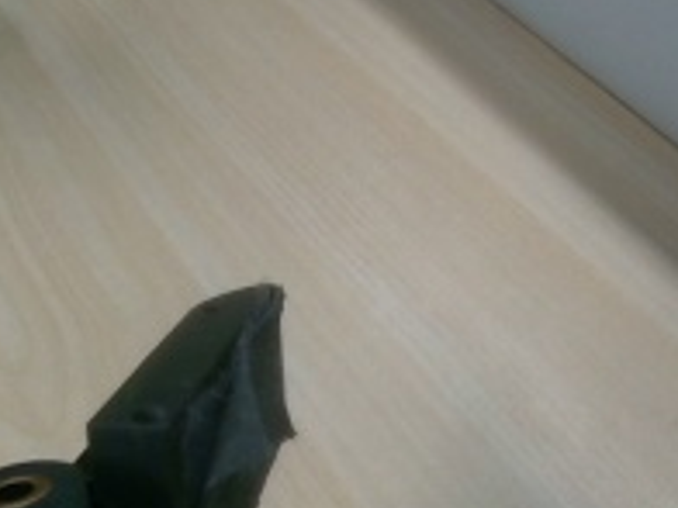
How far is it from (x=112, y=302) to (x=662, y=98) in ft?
0.512

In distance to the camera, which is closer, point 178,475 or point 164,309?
point 178,475

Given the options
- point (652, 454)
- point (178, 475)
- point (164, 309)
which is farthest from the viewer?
point (164, 309)

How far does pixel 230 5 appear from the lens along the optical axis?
279mm

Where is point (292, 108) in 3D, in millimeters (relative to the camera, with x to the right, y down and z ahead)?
(-14, -45, 241)

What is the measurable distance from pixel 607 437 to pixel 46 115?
0.201 m

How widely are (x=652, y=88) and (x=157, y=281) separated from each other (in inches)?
5.61

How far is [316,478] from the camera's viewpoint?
0.168 metres

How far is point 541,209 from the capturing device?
0.655 feet

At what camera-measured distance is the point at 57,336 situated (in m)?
0.205

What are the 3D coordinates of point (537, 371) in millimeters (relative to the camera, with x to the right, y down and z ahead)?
(47, 28, 172)

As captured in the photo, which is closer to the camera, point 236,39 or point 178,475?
point 178,475

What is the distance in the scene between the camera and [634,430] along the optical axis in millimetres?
158

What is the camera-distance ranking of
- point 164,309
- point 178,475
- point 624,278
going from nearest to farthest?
point 178,475
point 624,278
point 164,309

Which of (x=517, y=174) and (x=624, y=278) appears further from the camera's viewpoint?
(x=517, y=174)

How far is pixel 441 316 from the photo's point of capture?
0.610 ft

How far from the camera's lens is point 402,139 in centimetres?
22.5

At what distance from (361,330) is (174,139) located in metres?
0.094

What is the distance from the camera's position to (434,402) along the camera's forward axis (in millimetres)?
173

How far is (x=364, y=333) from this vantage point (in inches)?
7.37

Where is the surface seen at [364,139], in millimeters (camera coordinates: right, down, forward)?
(8, -34, 227)

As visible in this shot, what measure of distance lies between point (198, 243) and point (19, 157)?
0.075 meters

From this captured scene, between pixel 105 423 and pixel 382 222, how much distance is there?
14.3 cm
